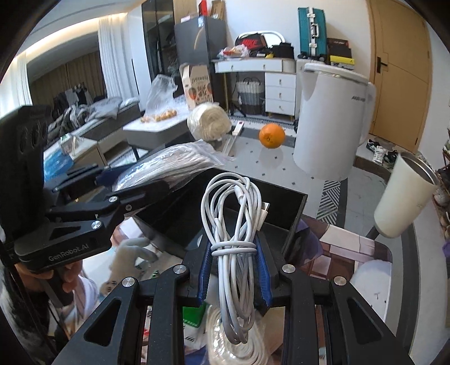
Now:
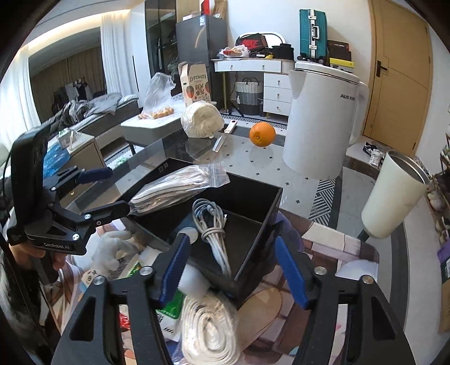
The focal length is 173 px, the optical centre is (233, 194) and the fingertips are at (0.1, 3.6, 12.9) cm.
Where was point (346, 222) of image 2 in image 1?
[354, 220]
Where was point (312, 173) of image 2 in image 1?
[323, 173]
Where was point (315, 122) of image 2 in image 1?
[327, 124]
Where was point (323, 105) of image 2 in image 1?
[335, 106]
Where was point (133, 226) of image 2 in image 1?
[151, 232]
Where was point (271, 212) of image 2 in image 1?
[298, 219]
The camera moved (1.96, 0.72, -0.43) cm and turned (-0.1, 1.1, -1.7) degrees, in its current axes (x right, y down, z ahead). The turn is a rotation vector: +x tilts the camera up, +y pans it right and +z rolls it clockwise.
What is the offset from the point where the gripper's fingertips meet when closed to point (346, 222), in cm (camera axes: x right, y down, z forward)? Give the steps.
Match in image 1: (354, 220)
Lens distortion: too large to triangulate
Estimated depth ≈ 24.0 cm
Right of the camera ≈ 18.9 cm
Down from the camera ≈ 4.6 cm
Offset = (right, down, depth) - fingertips = (18.9, 4.6, 24.0) - (0.1, 3.6, 12.9) = (18.8, 1.0, 11.1) cm
Is that point where the fingertips would close? no
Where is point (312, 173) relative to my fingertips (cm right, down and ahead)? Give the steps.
Match in image 1: (323, 173)
Lens distortion: too large to triangulate
Estimated depth ≈ 32.5 cm
Right of the camera ≈ 16.0 cm
Down from the camera ≈ -4.4 cm
Offset = (right, down, depth) - fingertips = (16.0, -4.4, 32.5) - (0.1, 3.6, 12.9) = (15.9, -8.0, 19.6) cm
Is that point where the fingertips would close? no
